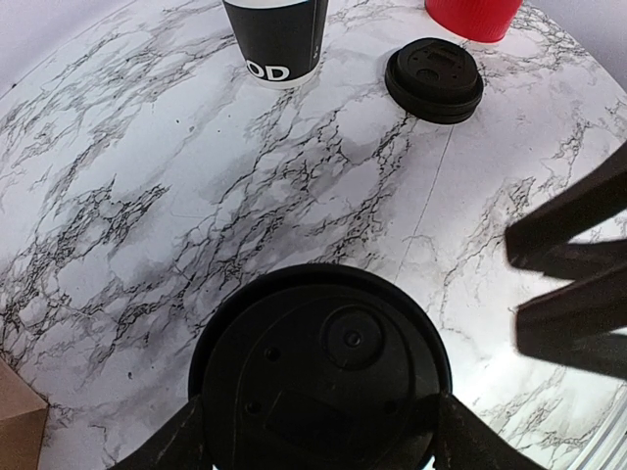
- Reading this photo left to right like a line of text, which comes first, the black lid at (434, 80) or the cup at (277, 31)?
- the cup
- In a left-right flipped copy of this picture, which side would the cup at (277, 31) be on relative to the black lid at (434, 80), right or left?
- right
